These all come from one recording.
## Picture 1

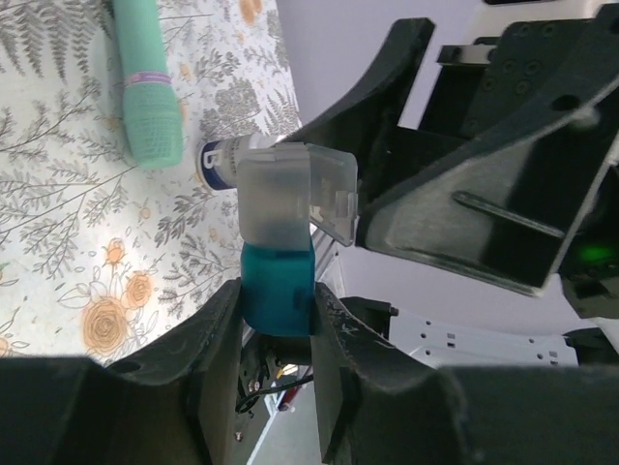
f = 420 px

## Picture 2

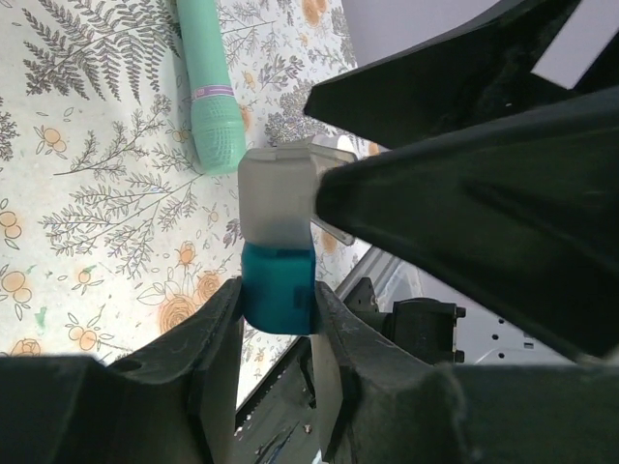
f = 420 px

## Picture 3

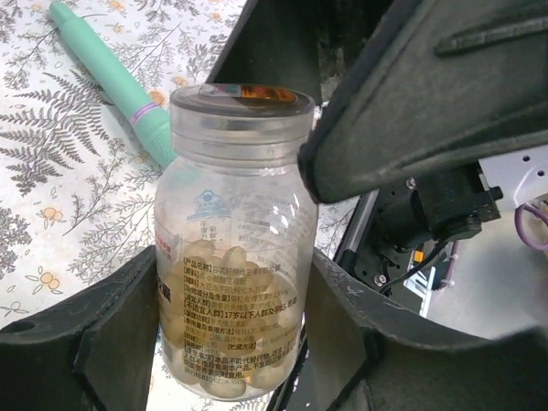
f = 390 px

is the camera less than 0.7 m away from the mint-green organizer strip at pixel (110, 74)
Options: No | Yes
Yes
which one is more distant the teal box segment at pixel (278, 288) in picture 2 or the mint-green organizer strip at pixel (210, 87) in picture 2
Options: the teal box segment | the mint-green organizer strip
the mint-green organizer strip
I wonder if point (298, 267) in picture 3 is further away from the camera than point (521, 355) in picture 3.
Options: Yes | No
Yes
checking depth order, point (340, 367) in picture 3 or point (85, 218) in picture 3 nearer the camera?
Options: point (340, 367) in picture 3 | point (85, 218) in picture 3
point (340, 367) in picture 3
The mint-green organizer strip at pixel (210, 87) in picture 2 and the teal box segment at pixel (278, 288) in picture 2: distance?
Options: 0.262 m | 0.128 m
0.262 m
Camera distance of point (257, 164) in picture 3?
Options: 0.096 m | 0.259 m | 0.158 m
0.096 m
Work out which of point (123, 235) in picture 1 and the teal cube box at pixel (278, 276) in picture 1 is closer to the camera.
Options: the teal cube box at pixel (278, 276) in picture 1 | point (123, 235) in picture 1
the teal cube box at pixel (278, 276) in picture 1
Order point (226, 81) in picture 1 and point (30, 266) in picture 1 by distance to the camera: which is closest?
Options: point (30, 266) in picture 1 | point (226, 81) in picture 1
point (30, 266) in picture 1
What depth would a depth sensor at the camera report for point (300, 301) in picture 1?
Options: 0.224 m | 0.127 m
0.127 m
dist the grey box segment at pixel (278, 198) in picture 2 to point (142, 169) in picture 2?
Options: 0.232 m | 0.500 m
0.232 m
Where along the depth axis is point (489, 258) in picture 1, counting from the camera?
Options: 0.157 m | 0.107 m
0.157 m
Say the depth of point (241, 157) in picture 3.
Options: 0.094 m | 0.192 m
0.094 m
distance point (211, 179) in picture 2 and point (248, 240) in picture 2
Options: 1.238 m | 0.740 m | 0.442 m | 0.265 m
0.265 m
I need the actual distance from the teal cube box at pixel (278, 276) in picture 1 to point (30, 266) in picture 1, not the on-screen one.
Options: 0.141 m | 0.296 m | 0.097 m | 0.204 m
0.204 m
